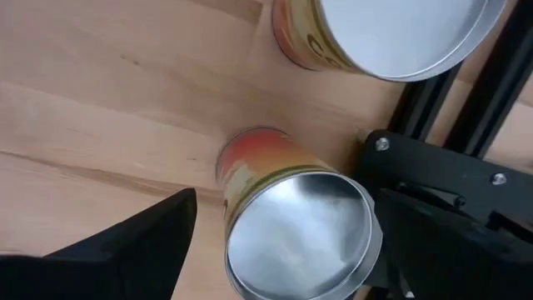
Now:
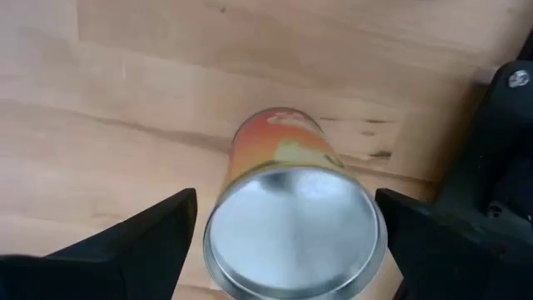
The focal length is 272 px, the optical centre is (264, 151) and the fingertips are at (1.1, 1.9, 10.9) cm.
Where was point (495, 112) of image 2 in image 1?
[368, 168]
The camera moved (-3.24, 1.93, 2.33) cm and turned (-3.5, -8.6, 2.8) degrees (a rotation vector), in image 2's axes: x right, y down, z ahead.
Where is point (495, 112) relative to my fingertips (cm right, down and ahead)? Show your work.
In image 1: (368, 168)
Lens distortion: small
Corrected for the turn = (368, 168) rotated by (3.5, 8.6, -2.8) degrees = (418, 145)
Shift in x = 418 - 495 = -77 px
Pixels from centre = 418 - 264 = 154 px
Depth = (focal length × move right - pixels from centre × move ahead) / shift = (272 × (-3.24) - 154 × 2.33) / (-77) = (-881.28 - 358.82) / (-77) = -1240.1 / (-77) = 16.1 cm
Right of the camera = (x - centre x) × depth / focal length = (495 - 264) × 16.1 / 272 = 13.7 cm
Down from the camera = (y - centre y) × depth / focal length = (112 - 151) × 16.1 / 272 = -2.3 cm
From the fingertips = (right, down, depth) - fingertips = (13.7, -2.3, 16.1) - (1.1, 1.9, 10.9) = (12.6, -4.2, 5.2) cm
Between the fingers? no
